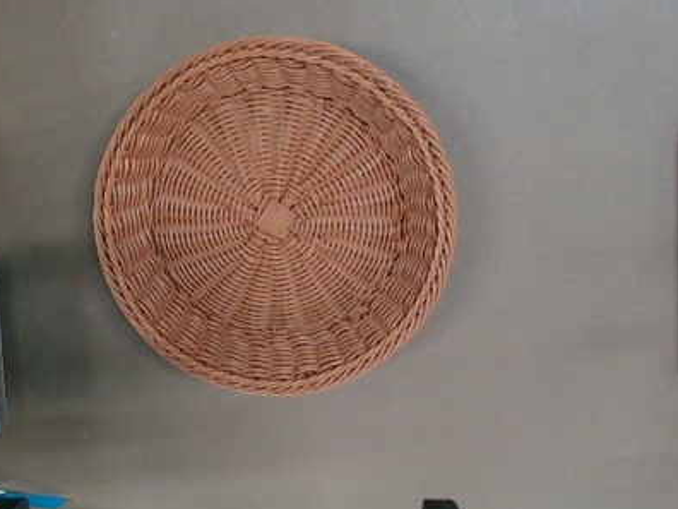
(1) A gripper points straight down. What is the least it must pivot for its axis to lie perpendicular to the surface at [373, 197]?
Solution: 2 degrees
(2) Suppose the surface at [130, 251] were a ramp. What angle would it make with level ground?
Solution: 57 degrees
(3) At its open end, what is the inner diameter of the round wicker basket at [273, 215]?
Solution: 273 millimetres
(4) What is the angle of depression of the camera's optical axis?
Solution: 75 degrees
